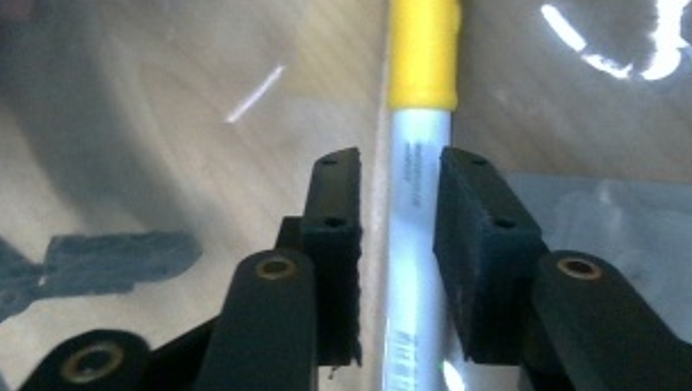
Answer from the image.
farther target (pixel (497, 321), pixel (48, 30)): pixel (48, 30)
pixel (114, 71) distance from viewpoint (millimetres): 169
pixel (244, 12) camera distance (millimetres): 151
